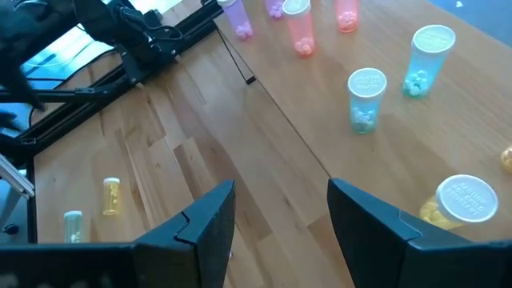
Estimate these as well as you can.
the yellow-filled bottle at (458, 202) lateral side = right
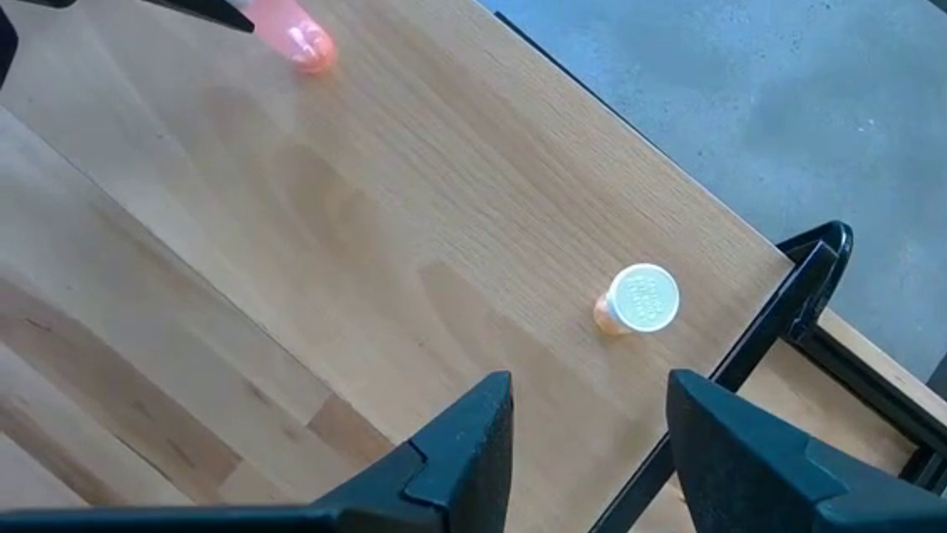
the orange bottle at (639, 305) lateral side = right
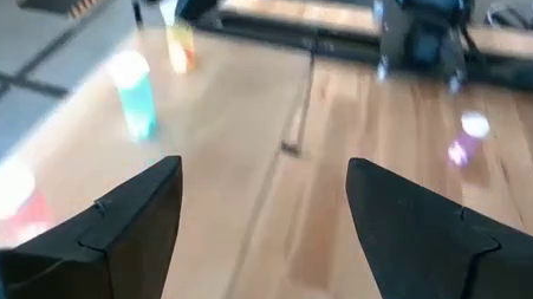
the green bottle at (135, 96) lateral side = left
